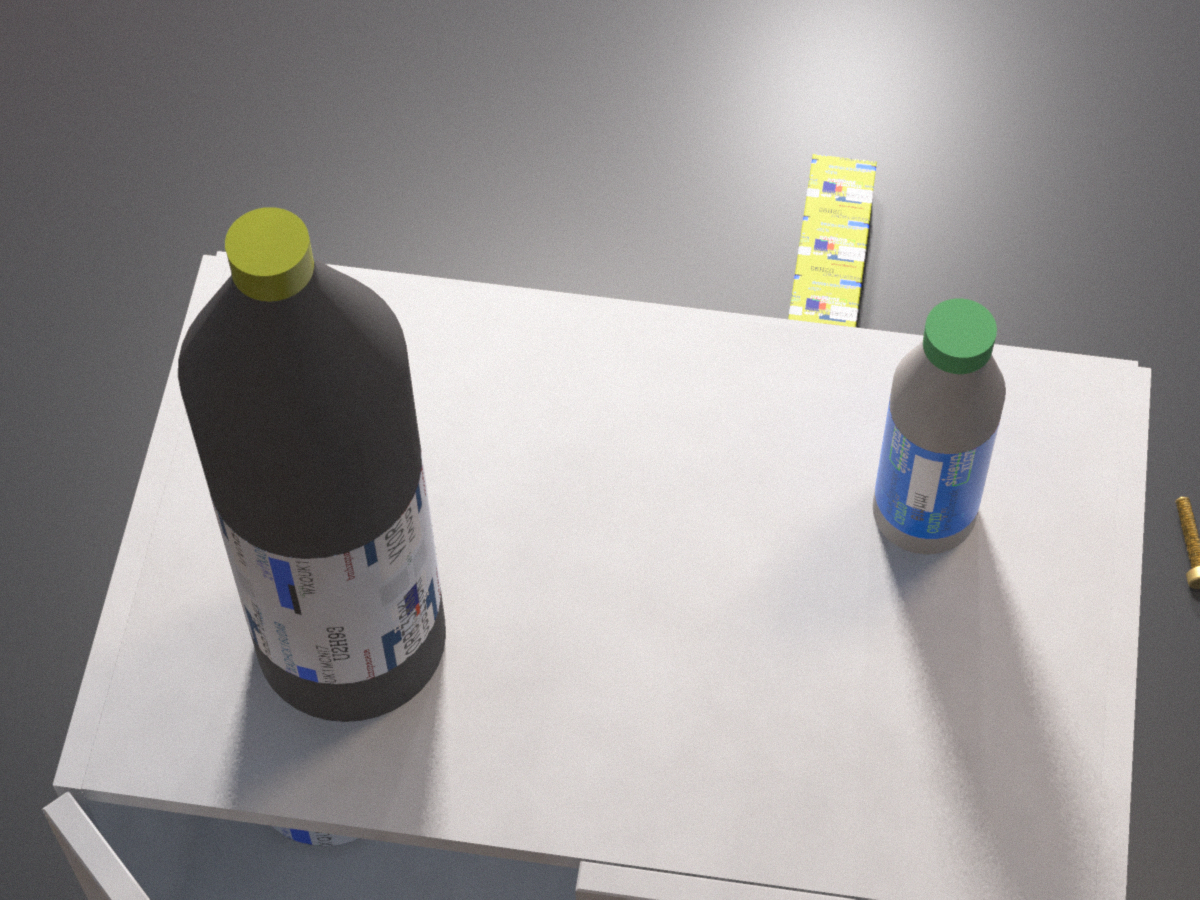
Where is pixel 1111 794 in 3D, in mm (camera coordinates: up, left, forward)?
(-153, -227, 1118)

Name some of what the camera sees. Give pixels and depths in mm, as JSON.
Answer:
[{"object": "bottle", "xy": [316, 474], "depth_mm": 953}, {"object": "box", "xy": [833, 241], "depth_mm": 1807}]

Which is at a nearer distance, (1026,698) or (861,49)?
(1026,698)

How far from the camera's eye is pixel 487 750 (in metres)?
1.133

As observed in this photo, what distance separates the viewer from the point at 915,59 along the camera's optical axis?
76.43 inches

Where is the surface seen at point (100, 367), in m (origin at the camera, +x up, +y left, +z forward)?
(0.059, 0.358, 1.805)

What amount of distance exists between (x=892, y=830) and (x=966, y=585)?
12.9 cm

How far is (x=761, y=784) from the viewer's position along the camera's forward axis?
3.685 ft

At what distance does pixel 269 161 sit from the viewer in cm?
189.8

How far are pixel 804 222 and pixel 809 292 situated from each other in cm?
6.1

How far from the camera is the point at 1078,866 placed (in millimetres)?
1102

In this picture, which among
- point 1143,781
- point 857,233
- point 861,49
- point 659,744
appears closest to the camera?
point 659,744

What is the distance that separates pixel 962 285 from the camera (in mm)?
1833

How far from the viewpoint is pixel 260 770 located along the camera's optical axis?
112.9 centimetres

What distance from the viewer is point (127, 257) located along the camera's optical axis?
1854 mm

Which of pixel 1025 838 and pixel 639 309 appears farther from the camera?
pixel 639 309

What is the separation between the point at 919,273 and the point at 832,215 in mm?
79

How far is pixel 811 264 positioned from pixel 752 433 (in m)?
0.598
